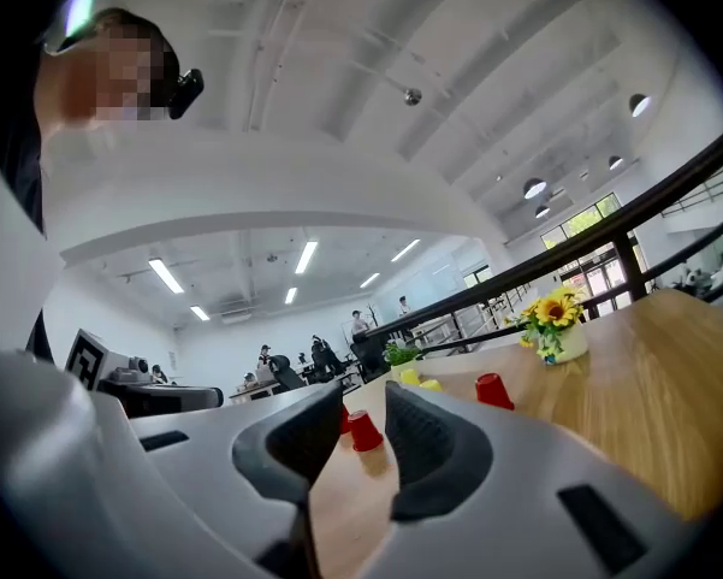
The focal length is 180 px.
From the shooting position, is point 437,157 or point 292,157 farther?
point 437,157

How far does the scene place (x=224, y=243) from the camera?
306.2 cm

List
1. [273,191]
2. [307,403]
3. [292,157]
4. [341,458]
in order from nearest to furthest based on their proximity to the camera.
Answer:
[307,403], [341,458], [273,191], [292,157]

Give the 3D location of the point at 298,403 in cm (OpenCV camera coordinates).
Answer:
(-3.0, 5.4, 7.5)

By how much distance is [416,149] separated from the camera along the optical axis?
2800 millimetres

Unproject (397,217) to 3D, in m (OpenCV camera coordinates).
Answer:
(0.449, -0.907, 2.179)

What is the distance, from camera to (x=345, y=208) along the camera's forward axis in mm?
1766

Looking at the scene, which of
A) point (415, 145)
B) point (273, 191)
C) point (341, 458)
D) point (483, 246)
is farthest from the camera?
point (483, 246)

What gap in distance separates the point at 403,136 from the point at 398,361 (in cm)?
356.7

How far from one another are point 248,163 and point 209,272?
3183mm

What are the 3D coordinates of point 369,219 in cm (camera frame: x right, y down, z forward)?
(9.3, -78.9, 198.9)

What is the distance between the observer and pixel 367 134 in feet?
7.737

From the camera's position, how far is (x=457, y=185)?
3.939m

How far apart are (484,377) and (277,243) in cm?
430.4

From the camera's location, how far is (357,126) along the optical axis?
218.2 cm

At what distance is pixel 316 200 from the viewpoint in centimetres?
161.9

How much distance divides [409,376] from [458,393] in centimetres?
17.0

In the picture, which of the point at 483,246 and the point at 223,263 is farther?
the point at 483,246

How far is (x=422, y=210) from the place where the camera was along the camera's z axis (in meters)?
2.612

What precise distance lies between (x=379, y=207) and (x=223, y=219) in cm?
161.2

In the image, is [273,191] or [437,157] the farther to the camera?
[437,157]

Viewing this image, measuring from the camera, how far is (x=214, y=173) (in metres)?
1.172

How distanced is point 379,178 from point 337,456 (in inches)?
110.06
